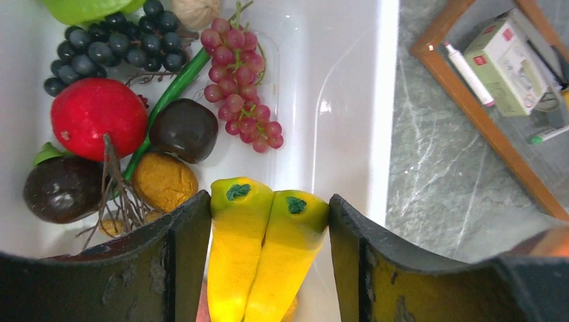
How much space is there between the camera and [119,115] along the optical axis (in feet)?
0.81

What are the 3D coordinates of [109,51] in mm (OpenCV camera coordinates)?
(-155, -99, 254)

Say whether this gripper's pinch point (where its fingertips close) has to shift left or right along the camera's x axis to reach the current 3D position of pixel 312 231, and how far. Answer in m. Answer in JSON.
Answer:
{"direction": "right", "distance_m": 0.019}

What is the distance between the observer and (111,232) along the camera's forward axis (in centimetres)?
29.3

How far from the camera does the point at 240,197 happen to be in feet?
0.41

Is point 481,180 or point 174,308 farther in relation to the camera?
point 481,180

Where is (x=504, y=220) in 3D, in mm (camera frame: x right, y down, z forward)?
(345, 90, 448)

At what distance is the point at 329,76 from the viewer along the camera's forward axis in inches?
11.26

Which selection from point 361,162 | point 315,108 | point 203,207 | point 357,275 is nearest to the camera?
point 357,275

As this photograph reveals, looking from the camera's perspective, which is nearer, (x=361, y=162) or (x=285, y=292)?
(x=285, y=292)

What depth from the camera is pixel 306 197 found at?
129mm

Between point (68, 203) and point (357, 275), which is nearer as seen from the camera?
point (357, 275)

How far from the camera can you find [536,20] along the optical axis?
0.39 metres

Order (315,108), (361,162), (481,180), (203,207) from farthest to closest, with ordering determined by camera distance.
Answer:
(481,180) → (315,108) → (361,162) → (203,207)

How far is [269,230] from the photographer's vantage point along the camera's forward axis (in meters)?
0.13

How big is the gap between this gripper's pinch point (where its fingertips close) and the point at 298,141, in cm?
19.7

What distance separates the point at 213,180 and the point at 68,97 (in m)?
0.15

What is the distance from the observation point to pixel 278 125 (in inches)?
12.53

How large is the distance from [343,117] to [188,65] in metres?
0.17

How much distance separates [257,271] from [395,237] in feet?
0.25

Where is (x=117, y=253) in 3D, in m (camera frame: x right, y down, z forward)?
(-0.041, 0.022, 0.071)

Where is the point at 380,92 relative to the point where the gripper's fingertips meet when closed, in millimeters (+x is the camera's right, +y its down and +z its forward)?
(78, -70, 66)

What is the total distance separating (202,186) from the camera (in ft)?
1.06

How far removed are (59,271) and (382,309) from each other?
0.214 ft

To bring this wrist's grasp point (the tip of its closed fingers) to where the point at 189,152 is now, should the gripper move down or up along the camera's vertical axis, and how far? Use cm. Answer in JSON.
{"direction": "up", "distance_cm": 2.7}

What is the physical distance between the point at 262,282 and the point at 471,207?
40.9cm

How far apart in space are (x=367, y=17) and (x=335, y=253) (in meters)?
0.19
